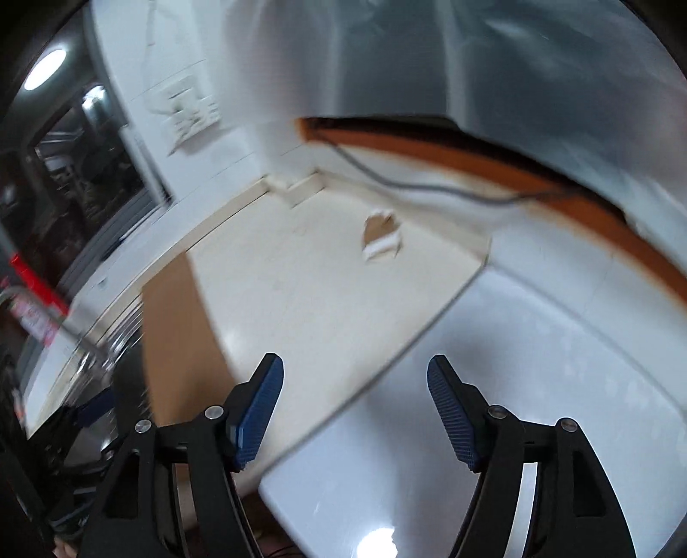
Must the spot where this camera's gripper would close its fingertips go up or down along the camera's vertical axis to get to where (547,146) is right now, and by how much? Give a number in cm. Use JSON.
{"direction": "up", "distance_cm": 14.4}

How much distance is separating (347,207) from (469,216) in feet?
0.837

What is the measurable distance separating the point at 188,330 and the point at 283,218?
0.960 feet

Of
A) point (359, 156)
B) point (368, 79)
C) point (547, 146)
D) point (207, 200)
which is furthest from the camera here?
point (207, 200)

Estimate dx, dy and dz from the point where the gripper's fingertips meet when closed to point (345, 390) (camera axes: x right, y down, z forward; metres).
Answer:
(-0.011, 0.072, 0.147)

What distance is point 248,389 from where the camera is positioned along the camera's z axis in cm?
8.7

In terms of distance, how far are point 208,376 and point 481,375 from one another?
0.341m

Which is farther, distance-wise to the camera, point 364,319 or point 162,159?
point 162,159

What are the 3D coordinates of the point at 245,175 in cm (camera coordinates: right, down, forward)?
(-28.3, -30.0, 60.5)

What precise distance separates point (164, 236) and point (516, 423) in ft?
2.424

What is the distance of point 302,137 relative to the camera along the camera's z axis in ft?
1.584

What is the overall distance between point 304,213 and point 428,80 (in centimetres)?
39.4

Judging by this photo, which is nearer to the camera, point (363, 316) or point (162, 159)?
point (363, 316)

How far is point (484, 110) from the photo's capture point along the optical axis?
0.154 metres

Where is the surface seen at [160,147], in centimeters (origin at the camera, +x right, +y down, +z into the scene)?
(-44.8, -33.2, 42.5)

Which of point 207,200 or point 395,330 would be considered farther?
point 207,200

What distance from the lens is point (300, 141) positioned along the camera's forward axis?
487 mm

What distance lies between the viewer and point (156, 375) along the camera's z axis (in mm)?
329

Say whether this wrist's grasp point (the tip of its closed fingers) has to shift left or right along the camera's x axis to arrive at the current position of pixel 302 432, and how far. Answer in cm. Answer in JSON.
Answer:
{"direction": "left", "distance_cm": 5.7}

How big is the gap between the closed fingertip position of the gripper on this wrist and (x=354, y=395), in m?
0.161

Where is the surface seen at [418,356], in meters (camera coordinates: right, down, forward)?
(0.072, 0.073, 0.286)

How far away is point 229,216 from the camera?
610 millimetres

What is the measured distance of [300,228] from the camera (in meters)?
0.488

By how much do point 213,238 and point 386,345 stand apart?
0.485m

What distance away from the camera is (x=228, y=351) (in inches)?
13.37

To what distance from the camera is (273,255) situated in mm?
454

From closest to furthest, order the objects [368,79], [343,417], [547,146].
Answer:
[547,146], [368,79], [343,417]
